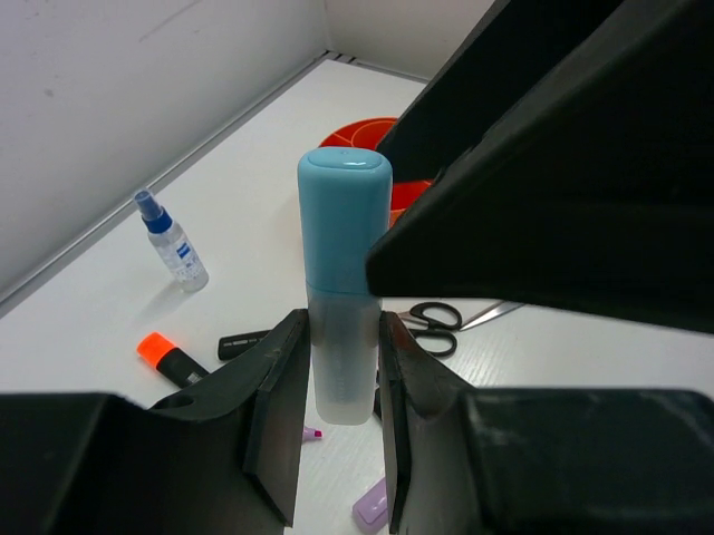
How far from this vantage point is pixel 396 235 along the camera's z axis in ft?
0.29

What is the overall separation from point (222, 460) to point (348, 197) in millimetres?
64

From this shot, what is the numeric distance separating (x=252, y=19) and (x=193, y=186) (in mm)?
306

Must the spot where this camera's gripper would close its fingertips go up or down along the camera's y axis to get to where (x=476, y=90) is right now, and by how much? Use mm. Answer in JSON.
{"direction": "up", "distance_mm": 69}

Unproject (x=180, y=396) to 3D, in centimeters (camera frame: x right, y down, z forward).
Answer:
(-3.3, 2.2, 7.8)

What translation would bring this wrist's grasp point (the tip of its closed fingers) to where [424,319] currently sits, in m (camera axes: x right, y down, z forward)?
(0.068, 0.029, 0.275)

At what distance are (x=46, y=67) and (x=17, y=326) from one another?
28.5cm

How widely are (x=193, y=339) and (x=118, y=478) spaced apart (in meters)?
0.42

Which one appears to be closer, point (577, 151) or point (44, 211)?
point (577, 151)

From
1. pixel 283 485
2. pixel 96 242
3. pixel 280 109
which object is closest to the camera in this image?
pixel 283 485

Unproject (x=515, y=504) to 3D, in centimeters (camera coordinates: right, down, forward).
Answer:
(1.1, 1.6, 2.9)

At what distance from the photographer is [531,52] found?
0.12 m

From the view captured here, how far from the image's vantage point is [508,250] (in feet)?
0.27

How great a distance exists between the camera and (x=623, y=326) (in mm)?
412

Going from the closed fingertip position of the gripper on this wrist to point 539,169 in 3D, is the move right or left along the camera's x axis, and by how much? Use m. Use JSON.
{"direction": "right", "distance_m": 0.035}

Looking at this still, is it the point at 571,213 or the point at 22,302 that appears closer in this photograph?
the point at 571,213

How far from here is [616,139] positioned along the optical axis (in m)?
0.07

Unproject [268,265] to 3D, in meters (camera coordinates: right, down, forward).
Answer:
(-0.102, -0.008, 0.486)

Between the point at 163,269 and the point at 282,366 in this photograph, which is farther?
the point at 163,269

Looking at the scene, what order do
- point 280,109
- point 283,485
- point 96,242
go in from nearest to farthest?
point 283,485, point 96,242, point 280,109

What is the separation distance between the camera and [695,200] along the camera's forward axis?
67 millimetres

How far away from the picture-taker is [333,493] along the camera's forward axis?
1.114 feet

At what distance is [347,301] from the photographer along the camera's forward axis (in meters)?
0.13

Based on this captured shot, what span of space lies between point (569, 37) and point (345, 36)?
31.64 inches

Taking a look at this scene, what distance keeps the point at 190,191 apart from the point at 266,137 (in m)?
0.14

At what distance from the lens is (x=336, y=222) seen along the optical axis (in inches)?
4.23

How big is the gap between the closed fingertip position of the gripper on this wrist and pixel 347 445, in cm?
24.7
